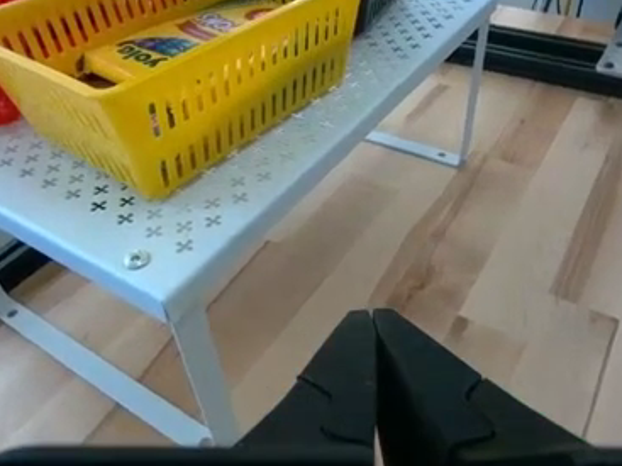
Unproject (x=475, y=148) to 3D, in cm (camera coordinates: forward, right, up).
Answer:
(47.2, 14.3, 7.3)

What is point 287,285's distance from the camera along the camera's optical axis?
1.213 feet

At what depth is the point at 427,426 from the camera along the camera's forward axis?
6.8 cm

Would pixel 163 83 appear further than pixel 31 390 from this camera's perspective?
No

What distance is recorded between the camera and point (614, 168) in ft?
1.437

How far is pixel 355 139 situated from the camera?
0.260 meters

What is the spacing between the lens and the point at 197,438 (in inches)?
11.41

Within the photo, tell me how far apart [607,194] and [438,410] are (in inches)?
16.23

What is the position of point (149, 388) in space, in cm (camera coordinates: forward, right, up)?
(31.7, -9.2, -9.0)

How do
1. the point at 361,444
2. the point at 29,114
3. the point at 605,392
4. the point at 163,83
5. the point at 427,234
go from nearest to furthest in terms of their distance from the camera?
the point at 361,444 < the point at 163,83 < the point at 29,114 < the point at 605,392 < the point at 427,234

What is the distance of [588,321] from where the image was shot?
12.95 inches

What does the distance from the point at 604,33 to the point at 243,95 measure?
0.531 meters

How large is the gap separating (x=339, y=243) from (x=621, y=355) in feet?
0.625

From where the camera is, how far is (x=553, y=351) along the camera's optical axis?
0.315 meters

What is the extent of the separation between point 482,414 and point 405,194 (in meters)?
0.376

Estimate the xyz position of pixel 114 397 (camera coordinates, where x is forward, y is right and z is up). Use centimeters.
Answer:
(31.3, -11.2, -9.3)

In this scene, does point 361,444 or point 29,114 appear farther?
point 29,114

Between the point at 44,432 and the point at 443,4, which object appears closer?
the point at 44,432

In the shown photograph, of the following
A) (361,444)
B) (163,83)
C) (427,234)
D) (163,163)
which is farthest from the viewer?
(427,234)

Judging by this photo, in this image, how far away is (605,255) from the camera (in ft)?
1.210

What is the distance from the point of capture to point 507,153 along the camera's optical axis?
0.465m

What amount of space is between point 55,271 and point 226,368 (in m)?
0.159

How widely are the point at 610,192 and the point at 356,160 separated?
0.202 meters
